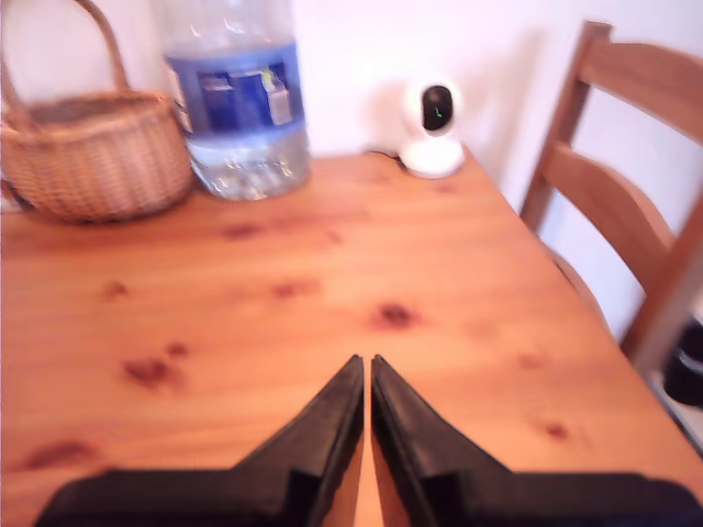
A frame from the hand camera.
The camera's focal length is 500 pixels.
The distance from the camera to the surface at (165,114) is 23.4 inches.
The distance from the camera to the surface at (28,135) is 20.7 inches.
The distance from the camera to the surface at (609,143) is 30.8 inches.
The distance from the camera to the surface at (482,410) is 12.8 inches.
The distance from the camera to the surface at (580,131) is 30.2 inches.
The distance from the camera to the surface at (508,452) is 11.7 inches.
